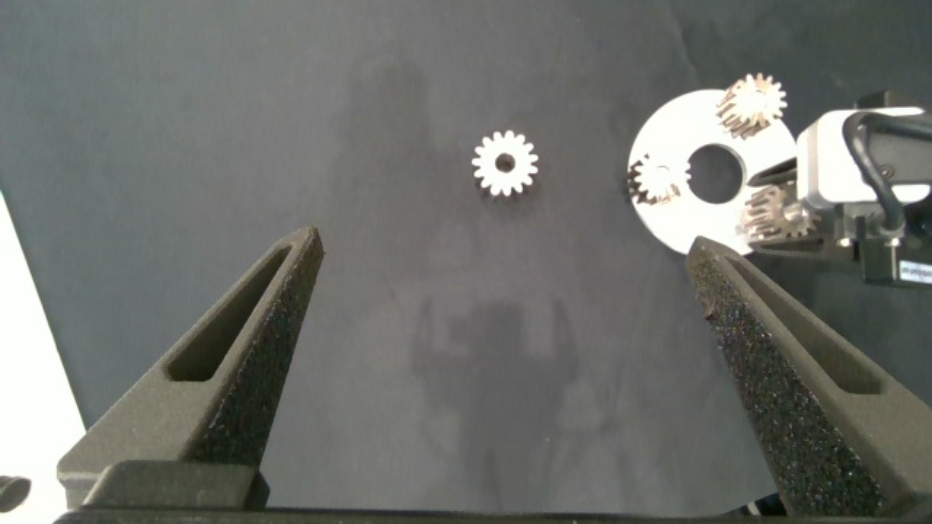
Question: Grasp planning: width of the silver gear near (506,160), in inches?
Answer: 2.0 in

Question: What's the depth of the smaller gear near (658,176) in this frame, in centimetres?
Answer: 36.2 cm

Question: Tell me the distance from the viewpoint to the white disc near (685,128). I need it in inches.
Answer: 15.4 in

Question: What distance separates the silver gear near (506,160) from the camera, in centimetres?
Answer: 39.1 cm

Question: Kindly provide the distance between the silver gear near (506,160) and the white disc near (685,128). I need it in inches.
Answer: 6.0 in

